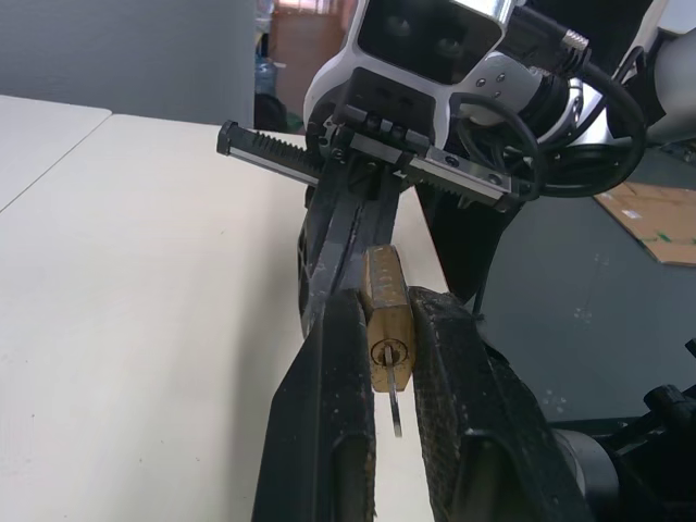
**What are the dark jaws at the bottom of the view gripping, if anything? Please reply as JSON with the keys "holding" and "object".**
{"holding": true, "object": "brass-coloured padlock with a key in it"}

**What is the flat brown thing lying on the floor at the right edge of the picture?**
A piece of cardboard

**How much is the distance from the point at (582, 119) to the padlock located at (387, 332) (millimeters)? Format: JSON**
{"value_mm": 256}

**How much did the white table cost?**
The photo can't show its price.

